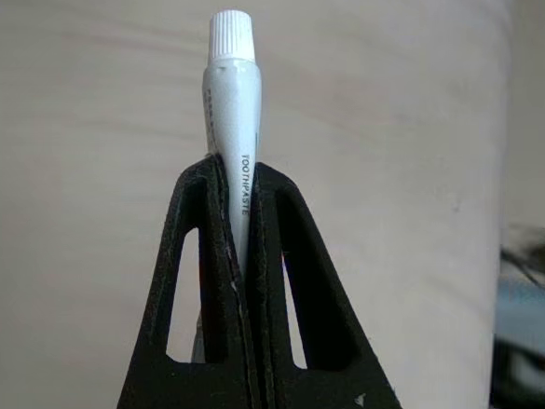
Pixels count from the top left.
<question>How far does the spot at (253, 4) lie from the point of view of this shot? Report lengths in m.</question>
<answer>Looks like 0.255 m.</answer>
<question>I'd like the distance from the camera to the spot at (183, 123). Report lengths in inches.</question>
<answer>It's about 9.0 in away.</answer>
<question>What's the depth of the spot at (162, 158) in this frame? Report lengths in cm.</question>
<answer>About 22.1 cm from the camera.</answer>
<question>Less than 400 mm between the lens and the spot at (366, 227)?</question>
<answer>Yep.</answer>
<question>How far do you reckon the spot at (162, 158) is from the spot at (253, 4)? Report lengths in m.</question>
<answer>Around 0.082 m, point to point.</answer>
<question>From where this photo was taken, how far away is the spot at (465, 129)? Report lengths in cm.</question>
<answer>I'd say 25.6 cm.</answer>
